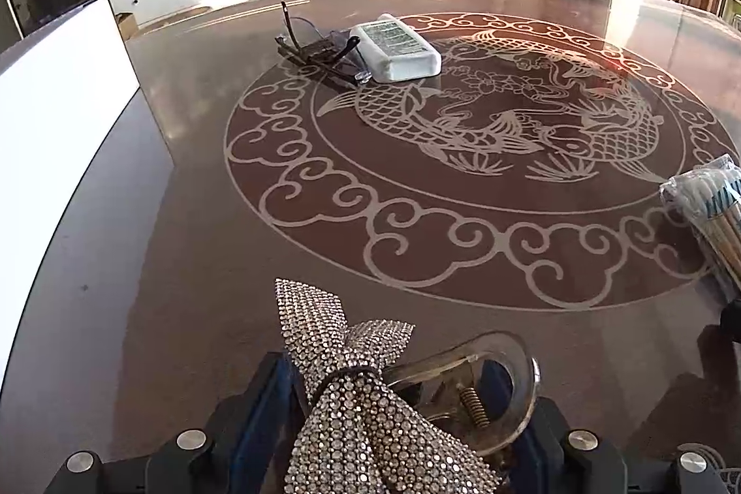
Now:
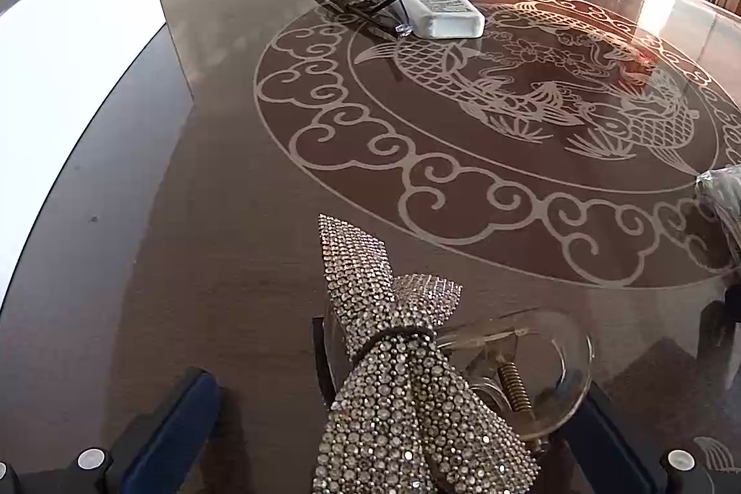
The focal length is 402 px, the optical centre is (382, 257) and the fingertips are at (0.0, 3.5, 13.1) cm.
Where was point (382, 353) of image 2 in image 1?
[333, 393]
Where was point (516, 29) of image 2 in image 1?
[474, 61]
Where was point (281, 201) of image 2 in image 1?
[255, 260]
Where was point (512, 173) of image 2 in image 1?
[473, 209]
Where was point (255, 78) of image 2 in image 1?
[225, 140]
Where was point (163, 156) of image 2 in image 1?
[147, 222]
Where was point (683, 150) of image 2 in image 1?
[648, 159]
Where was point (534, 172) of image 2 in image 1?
[495, 205]
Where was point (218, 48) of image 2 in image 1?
[191, 107]
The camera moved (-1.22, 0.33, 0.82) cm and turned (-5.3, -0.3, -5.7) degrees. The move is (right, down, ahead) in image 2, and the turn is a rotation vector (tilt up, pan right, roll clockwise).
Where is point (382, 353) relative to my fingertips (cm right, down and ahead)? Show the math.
In image 1: (333, 393)
Lens distortion: small
With the camera's turn undone = (333, 393) rotated by (5.3, 0.3, 5.7) degrees = (325, 347)
Disparity in x = 325 − 382 = -57 px
Pixels from centre = 325 − 382 = -57 px
Depth = (focal length × move right − pixels from centre × move ahead) / disparity = (402 × (-1.22) − (-57) × 0.82) / (-57) = (-490.44 − (-46.74)) / (-57) = -443.7 / (-57) = 7.8 cm
Right of the camera = (x − centre x) × depth / focal length = (382 − 382) × 7.8 / 402 = 0.0 cm
Down from the camera = (y − centre y) × depth / focal length = (353 − 257) × 7.8 / 402 = 1.9 cm
Offset = (right, down, depth) − fingertips = (0.0, 1.9, 7.8) − (0.0, 3.5, 13.1) = (0.0, -1.6, -5.3) cm
If I closed now, would that point be between the fingertips? no
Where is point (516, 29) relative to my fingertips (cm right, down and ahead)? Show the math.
In image 1: (474, 61)
Lens distortion: too large to triangulate
Depth by eye ≈ 25.1 cm
Right of the camera ≈ 9.9 cm
Down from the camera ≈ -17.0 cm
Offset = (right, down, depth) − fingertips = (9.9, -17.0, 25.1) − (0.0, 3.5, 13.1) = (9.9, -20.5, 12.0) cm
If I closed now, would that point be between the fingertips? no
